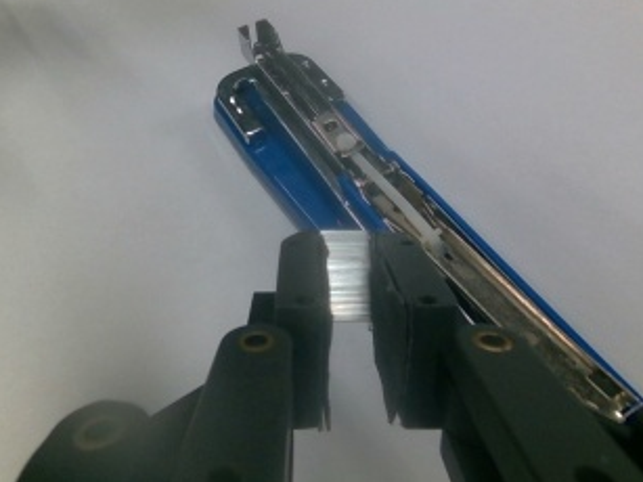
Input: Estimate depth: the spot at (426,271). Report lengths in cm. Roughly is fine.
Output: 8 cm from the camera.
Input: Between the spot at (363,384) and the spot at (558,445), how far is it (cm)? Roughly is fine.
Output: Close to 11 cm.
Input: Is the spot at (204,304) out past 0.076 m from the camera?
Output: yes
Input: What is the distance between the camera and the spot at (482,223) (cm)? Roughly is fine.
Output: 19 cm from the camera.
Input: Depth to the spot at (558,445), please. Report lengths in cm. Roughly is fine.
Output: About 5 cm.
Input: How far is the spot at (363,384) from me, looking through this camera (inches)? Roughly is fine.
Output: Looks like 6 in.
